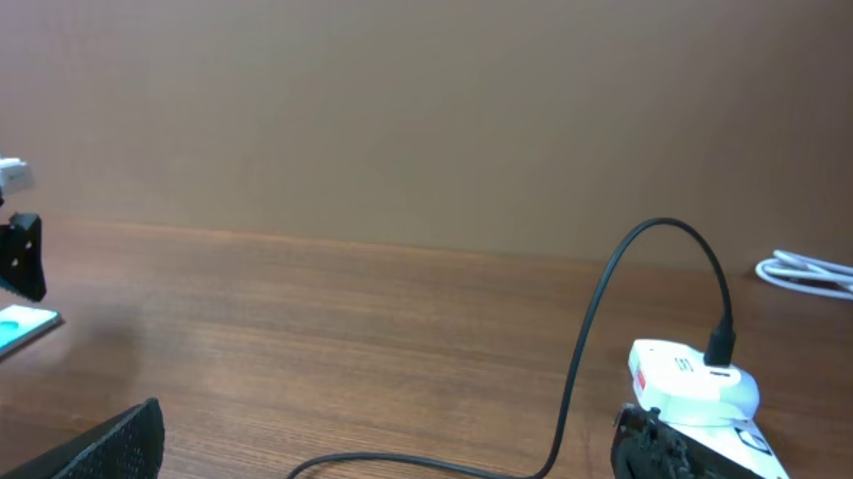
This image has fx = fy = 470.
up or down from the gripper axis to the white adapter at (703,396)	Down.
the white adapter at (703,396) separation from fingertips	293 millimetres.
